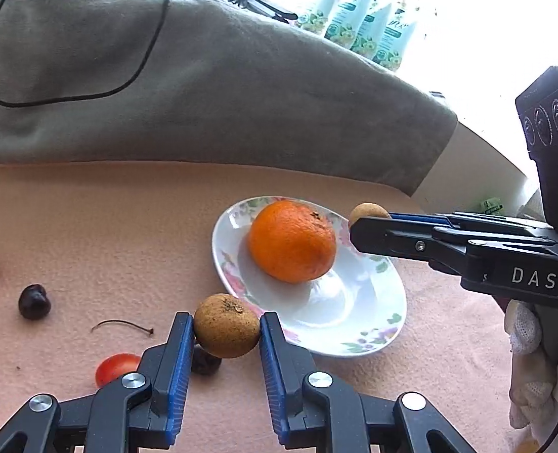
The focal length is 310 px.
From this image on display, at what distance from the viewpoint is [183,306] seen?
209 millimetres

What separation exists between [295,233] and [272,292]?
53 millimetres

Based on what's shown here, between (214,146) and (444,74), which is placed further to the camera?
(444,74)

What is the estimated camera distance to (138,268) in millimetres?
216

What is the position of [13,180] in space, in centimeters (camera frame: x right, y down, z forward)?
(-25.7, -5.0, 22.1)

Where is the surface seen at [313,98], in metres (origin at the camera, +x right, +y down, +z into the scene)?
(0.044, -0.147, 0.338)

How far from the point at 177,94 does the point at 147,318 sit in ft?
0.65

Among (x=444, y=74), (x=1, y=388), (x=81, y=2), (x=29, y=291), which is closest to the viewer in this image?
(x=1, y=388)

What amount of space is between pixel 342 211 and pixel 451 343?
209 millimetres

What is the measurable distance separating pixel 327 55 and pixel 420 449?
35.2cm

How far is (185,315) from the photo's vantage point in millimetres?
109

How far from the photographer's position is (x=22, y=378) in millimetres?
118

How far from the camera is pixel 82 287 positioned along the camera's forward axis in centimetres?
18.4

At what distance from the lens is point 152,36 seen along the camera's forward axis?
22.4 centimetres

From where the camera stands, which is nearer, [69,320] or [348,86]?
[69,320]

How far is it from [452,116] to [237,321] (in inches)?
20.78

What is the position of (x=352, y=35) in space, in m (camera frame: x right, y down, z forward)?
(0.148, -0.347, 0.482)

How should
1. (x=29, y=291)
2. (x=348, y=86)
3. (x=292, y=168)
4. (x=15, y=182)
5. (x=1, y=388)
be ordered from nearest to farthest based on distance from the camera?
1. (x=1, y=388)
2. (x=29, y=291)
3. (x=15, y=182)
4. (x=348, y=86)
5. (x=292, y=168)

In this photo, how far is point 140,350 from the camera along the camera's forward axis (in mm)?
170

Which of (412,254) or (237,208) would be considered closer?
(412,254)

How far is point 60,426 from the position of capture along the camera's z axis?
5.2cm

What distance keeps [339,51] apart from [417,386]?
0.35m

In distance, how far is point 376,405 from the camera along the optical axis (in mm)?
73
